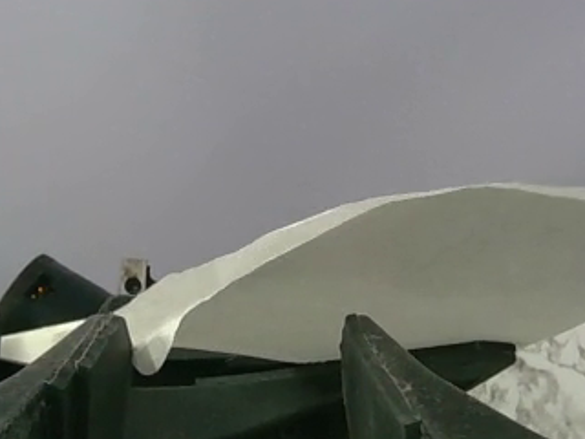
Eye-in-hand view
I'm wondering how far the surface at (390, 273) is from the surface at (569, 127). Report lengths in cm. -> Roughly 63.1 centimetres in a straight line.
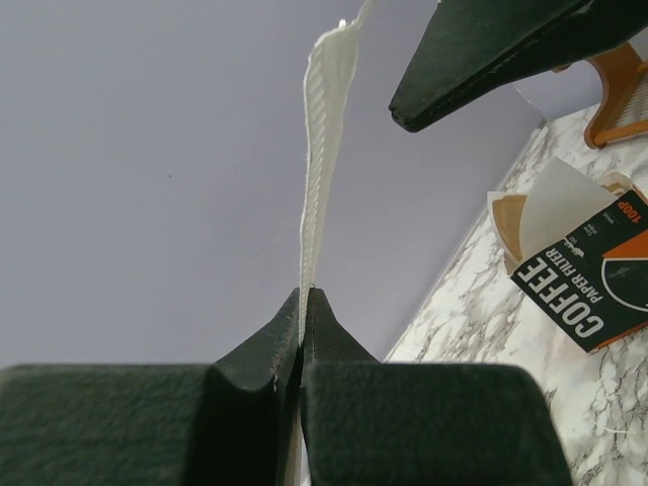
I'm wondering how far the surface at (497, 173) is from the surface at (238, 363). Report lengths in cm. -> Roughly 88.9 centimetres in a straight line.
